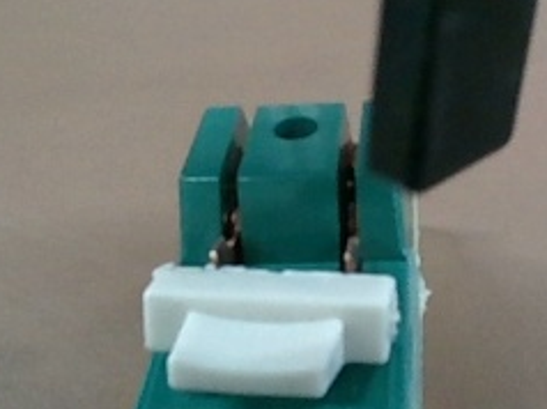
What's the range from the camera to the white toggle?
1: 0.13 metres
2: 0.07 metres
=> 1
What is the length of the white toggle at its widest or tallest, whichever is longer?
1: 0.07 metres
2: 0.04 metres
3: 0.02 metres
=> 2
